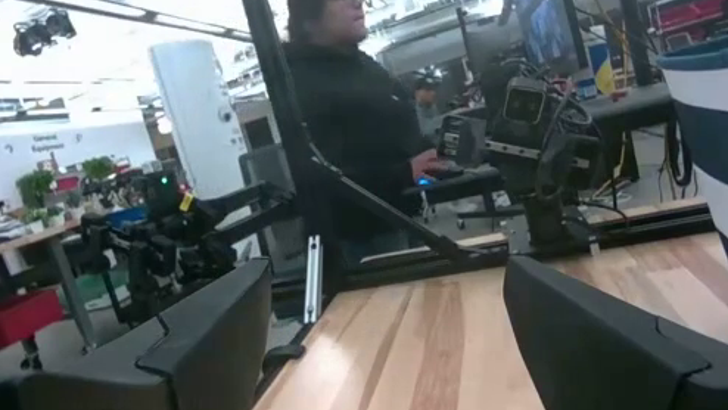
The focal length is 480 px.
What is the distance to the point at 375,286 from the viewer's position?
2.669ft

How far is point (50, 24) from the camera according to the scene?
4198 millimetres

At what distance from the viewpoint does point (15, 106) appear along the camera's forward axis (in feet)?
13.577

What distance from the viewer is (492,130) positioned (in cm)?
60.4

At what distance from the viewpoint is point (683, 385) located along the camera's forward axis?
0.060 meters

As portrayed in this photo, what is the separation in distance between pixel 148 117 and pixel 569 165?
4.989 metres

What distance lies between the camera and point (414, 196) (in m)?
1.304

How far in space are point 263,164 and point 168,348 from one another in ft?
6.550

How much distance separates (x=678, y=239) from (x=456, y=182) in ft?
1.997

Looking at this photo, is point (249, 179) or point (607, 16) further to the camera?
point (249, 179)

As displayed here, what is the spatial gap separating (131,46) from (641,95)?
4.695 meters

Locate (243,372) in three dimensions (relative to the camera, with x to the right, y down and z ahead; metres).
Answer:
(-0.022, 0.030, 0.086)

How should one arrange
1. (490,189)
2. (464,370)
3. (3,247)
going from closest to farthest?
(464,370), (490,189), (3,247)

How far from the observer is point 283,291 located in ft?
2.907

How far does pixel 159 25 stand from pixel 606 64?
4474 millimetres

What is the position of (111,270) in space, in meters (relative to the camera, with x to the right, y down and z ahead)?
(-1.811, 0.469, 3.355)

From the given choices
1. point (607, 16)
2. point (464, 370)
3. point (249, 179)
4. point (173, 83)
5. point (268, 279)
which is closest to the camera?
point (268, 279)

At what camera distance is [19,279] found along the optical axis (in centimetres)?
296.3

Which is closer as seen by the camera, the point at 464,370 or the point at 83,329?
the point at 464,370

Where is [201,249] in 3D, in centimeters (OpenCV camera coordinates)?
(-30.6, 8.4, 88.9)

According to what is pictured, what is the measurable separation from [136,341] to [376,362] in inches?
20.87

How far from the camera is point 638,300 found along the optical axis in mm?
557

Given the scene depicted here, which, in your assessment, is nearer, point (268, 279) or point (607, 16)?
point (268, 279)
